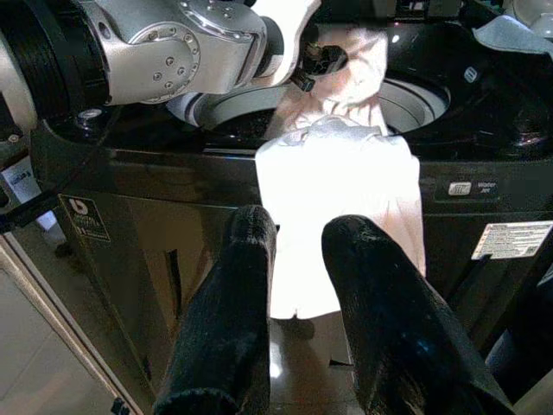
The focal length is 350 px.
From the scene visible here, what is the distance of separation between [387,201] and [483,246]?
125mm

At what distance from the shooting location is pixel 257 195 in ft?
1.128

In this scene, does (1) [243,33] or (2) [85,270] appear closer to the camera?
(1) [243,33]

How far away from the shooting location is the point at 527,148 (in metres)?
0.312

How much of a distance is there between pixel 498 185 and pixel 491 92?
0.554ft

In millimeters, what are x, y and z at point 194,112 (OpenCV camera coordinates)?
(-139, -161, 621)

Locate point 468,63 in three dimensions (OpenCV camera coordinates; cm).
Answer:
(27.5, -19.5, 48.1)

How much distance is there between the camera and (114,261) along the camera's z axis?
0.445 metres

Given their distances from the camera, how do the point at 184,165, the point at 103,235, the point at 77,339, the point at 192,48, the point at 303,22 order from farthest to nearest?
the point at 77,339
the point at 103,235
the point at 184,165
the point at 303,22
the point at 192,48

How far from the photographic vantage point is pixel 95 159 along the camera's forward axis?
35.1 centimetres

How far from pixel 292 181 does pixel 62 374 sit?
0.492 meters

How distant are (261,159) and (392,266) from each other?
25.3 cm

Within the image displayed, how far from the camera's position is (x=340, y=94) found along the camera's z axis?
403 mm

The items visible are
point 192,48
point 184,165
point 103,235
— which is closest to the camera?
point 192,48

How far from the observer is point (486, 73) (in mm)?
435

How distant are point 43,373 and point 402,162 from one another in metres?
0.555

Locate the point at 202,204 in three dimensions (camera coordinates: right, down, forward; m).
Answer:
(-0.073, 0.002, 0.362)

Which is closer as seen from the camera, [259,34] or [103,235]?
[259,34]

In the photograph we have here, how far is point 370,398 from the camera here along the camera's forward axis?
0.069 meters

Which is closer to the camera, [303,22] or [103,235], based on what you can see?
[303,22]

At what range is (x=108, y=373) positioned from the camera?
61.6 centimetres

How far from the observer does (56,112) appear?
0.179 m

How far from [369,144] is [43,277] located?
43.3 centimetres
